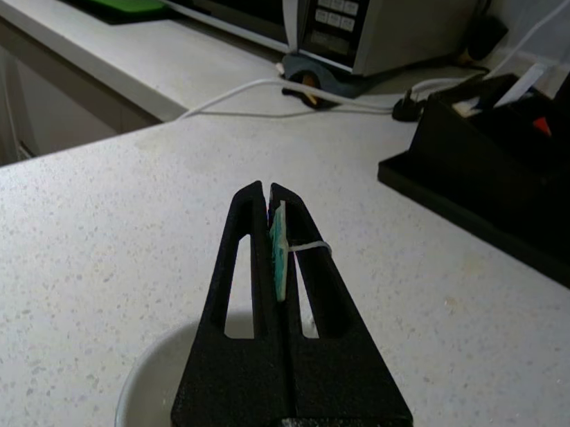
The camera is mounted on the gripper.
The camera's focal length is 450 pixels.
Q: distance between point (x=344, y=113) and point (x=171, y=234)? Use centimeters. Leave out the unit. 34.1
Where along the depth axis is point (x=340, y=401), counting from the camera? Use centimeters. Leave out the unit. 7.3
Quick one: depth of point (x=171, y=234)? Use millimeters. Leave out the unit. 355
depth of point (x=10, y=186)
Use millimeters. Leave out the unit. 367
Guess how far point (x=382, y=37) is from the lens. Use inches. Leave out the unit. 25.5
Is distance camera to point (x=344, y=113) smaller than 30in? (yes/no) Yes
